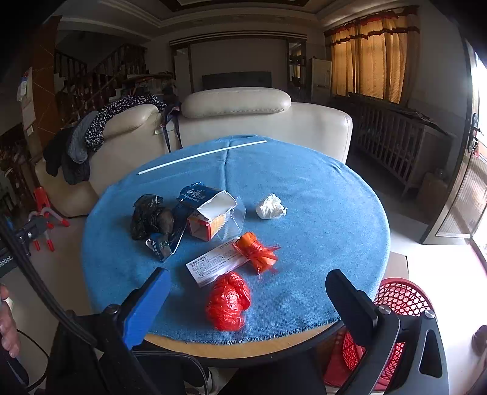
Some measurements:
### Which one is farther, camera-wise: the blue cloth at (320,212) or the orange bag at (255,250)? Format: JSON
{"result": "blue cloth"}

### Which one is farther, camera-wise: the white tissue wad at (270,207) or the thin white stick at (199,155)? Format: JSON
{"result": "thin white stick"}

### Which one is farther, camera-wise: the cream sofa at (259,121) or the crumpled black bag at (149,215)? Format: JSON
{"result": "cream sofa"}

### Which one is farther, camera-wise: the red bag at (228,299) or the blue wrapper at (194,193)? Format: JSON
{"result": "blue wrapper"}

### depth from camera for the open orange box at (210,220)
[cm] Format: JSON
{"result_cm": 31.4}

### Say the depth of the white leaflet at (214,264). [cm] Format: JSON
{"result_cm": 28.9}

